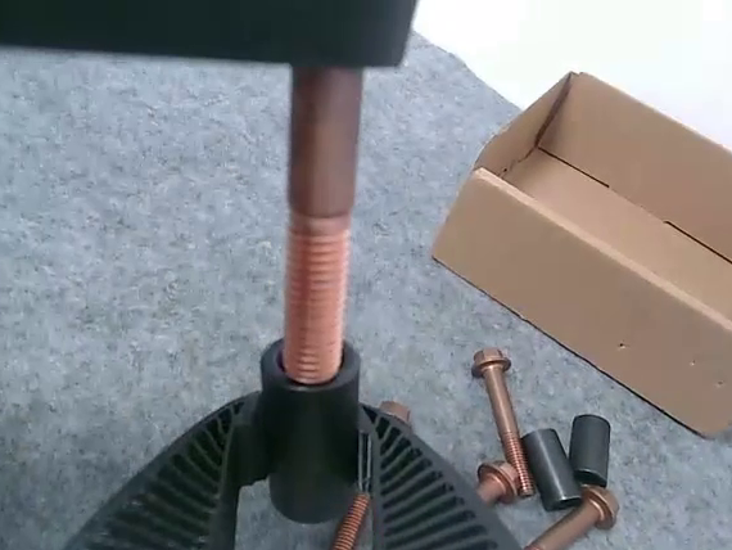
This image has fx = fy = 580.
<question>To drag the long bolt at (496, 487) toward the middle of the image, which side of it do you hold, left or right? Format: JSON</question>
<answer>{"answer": "left"}</answer>
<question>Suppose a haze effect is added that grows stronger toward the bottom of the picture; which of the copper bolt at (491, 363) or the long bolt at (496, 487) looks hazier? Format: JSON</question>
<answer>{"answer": "the long bolt"}</answer>
